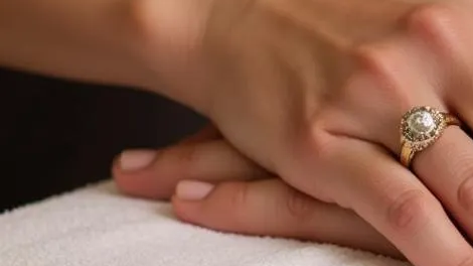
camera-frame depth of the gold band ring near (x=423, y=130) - 22.2in
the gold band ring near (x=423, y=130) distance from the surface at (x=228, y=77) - 2.7in
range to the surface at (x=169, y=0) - 23.6in
